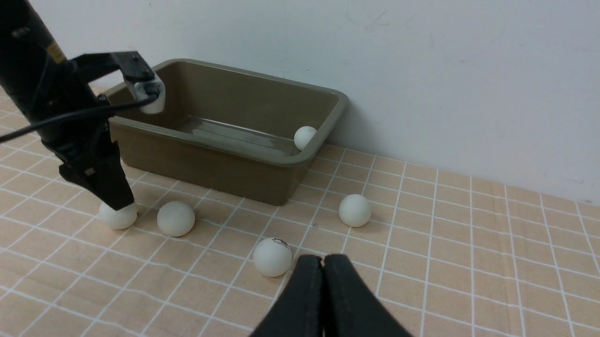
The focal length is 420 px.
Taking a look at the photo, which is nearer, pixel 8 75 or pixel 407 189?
pixel 8 75

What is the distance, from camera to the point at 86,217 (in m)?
0.502

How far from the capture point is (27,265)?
436mm

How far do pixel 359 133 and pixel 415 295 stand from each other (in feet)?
0.995

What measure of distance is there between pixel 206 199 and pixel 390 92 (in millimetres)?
302

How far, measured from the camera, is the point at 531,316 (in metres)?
0.432

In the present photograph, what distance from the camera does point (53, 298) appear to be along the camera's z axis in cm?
40.5

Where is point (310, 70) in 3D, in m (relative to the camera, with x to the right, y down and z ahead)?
(0.001, -0.161, 0.645)

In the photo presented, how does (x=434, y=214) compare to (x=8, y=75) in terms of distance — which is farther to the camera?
(x=434, y=214)

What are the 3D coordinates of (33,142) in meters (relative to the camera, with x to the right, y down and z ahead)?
(-0.404, -0.050, 0.624)

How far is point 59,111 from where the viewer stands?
0.364 metres

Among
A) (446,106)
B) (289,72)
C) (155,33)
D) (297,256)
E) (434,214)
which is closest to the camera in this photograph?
(297,256)

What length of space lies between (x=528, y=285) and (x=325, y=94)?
0.365 meters

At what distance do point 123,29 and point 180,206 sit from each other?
0.405 metres

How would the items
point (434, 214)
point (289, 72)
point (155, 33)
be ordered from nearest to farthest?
point (434, 214) → point (289, 72) → point (155, 33)

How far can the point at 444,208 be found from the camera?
0.574 m

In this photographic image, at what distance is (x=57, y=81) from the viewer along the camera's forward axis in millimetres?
354

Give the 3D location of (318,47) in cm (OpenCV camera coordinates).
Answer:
(1.4, -18.8, 62.0)

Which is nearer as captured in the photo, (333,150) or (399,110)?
(399,110)

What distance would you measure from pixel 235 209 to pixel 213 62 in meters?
0.286

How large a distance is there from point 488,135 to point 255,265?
15.13 inches

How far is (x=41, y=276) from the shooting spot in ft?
1.396

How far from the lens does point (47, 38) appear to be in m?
0.340
